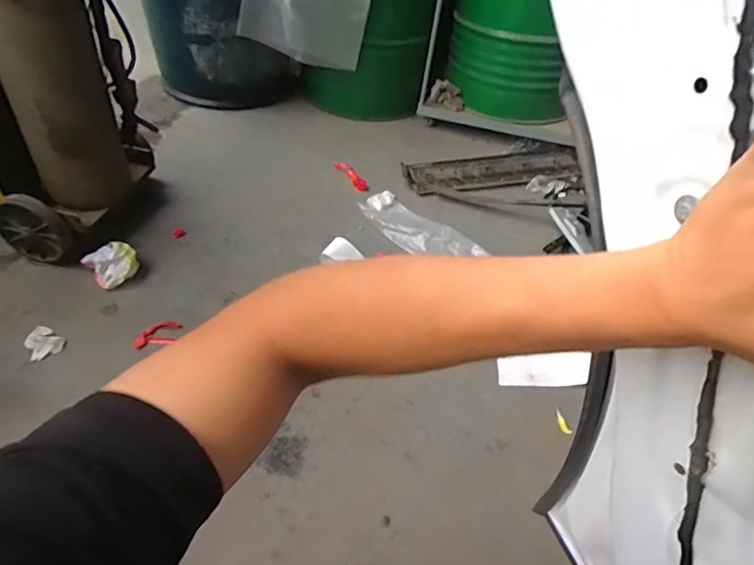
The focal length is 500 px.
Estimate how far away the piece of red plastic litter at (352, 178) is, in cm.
175.5
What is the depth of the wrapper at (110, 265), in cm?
132.2
